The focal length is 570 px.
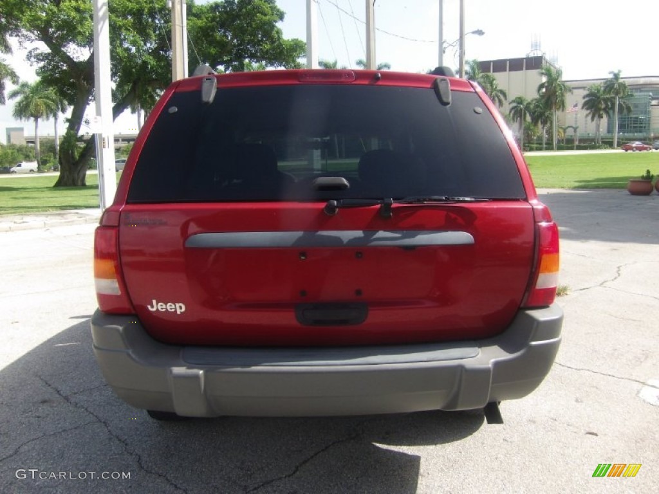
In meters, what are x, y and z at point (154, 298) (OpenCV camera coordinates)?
(-0.76, 0.22, 2.46)

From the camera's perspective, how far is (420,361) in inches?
92.7

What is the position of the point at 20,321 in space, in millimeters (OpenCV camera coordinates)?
(-2972, 714, 5445)

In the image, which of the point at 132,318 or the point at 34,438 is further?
the point at 34,438

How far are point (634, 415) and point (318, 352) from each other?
2257 millimetres

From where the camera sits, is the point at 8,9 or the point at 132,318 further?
the point at 8,9

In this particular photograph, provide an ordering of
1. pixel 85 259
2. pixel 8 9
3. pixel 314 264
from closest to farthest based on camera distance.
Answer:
pixel 314 264 → pixel 85 259 → pixel 8 9

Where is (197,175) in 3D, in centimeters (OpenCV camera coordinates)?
(-60, -32, 256)

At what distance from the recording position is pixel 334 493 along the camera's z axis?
266cm

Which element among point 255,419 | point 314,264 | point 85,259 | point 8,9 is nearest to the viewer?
point 314,264

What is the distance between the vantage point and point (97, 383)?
13.0ft

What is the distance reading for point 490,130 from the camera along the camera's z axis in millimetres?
2701

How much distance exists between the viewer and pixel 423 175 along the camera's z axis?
2596 millimetres

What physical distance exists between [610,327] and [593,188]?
60.7ft

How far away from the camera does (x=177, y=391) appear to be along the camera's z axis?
7.58 feet

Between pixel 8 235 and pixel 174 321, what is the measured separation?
37.1 ft

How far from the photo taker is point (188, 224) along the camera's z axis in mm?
2395

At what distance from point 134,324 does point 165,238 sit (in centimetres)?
41

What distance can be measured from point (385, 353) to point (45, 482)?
1.81 m

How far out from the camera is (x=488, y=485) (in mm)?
2725

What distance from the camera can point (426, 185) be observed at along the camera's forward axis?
8.40 ft

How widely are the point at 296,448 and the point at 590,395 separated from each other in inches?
79.8

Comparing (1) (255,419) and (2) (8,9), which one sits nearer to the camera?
(1) (255,419)
